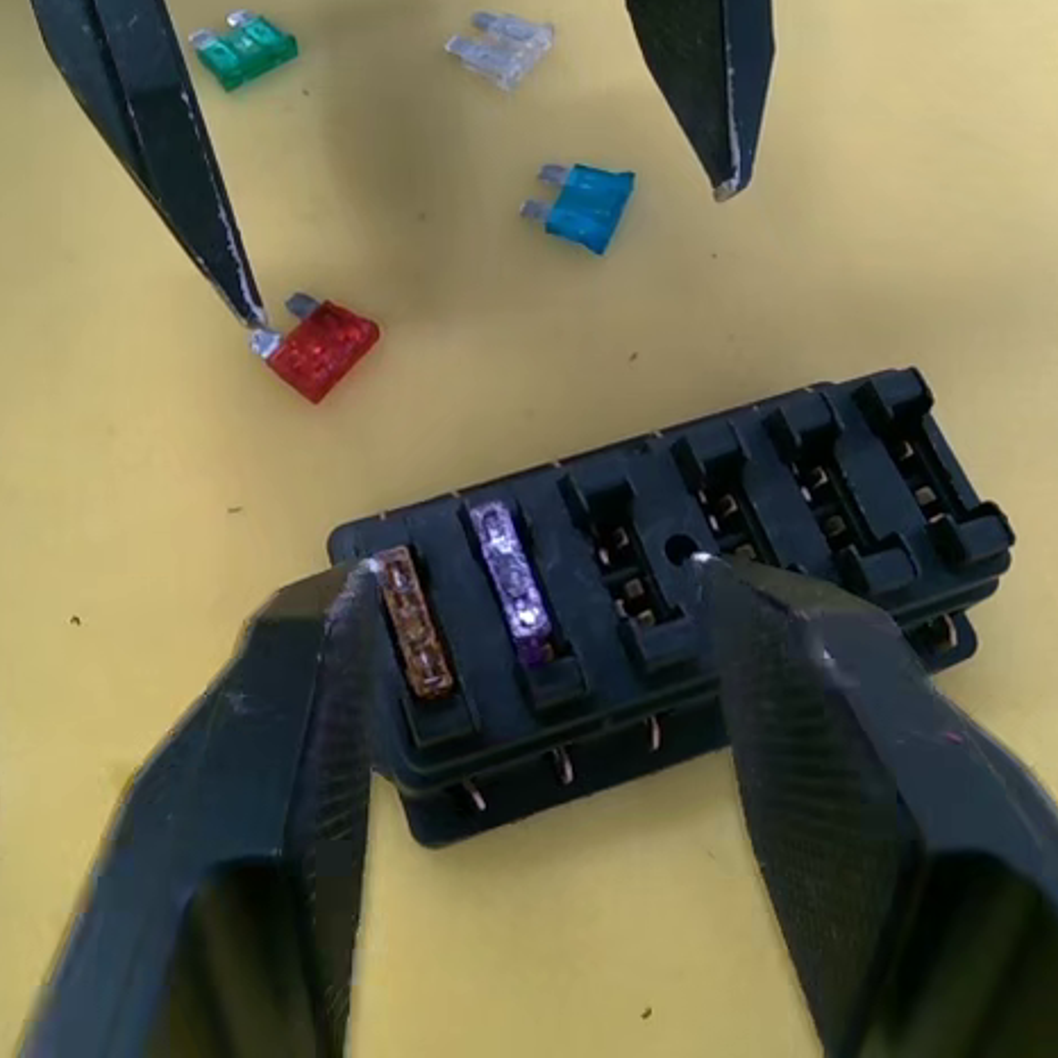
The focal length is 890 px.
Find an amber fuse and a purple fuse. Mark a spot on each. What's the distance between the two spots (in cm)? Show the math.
Amber fuse: pixel (414, 620), depth ≈ 12.1 cm
Purple fuse: pixel (511, 584), depth ≈ 12.3 cm
Offset across the image ≈ 1.4 cm
Depth offset = 12.3 - 12.1 = 0.2 cm
Total distance = √(offset across the image² + depth offset²) = √(1.4² + 0.2²) = 1.4 cm
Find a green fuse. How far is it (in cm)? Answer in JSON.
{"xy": [246, 57], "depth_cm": 18.6}
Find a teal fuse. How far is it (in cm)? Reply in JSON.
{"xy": [584, 203], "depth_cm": 17.6}
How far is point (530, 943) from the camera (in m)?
0.130
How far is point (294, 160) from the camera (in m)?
0.182
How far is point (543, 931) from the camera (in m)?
0.131
